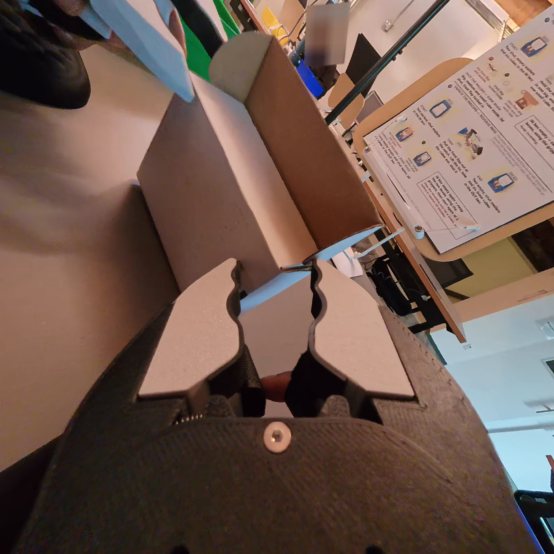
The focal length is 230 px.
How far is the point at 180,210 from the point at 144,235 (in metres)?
0.047

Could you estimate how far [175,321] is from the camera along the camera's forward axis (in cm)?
8.5

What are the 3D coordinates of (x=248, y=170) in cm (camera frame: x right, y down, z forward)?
(-1.9, -6.9, 15.1)

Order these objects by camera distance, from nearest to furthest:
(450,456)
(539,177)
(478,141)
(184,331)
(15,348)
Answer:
(450,456)
(184,331)
(15,348)
(539,177)
(478,141)

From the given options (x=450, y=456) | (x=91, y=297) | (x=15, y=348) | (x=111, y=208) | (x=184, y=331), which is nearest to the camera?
(x=450, y=456)

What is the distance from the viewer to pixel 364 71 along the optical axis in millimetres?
1613

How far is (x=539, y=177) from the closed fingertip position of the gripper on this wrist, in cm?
50.4

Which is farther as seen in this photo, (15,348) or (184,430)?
(15,348)

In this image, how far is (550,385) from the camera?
3225 millimetres

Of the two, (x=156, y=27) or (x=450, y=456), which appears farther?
(x=156, y=27)

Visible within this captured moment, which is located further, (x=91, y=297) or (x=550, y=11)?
(x=550, y=11)

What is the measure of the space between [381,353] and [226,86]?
0.207 meters

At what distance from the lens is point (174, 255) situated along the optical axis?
0.190 metres

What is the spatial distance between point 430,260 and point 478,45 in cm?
379.2

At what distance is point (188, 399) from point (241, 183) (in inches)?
4.62

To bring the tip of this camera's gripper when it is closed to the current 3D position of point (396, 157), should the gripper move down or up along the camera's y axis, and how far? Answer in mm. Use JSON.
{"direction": "up", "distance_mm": 228}

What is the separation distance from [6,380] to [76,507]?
0.112 meters

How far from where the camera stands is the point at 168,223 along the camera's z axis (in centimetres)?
19.0

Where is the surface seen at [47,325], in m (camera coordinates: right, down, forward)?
(-0.127, 0.027, 0.128)

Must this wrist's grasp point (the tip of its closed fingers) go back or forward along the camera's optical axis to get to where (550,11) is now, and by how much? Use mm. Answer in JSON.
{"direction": "forward", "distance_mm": 235}

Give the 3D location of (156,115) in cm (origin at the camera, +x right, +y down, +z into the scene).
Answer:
(-15.1, -20.2, 29.1)

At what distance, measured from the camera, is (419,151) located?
445 mm

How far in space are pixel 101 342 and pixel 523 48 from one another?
0.722 m

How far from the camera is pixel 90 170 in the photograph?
19.1 centimetres

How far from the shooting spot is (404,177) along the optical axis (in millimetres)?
451

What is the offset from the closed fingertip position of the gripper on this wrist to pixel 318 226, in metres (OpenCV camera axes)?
(0.030, -0.028, 0.021)

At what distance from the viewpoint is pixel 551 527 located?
1548 millimetres
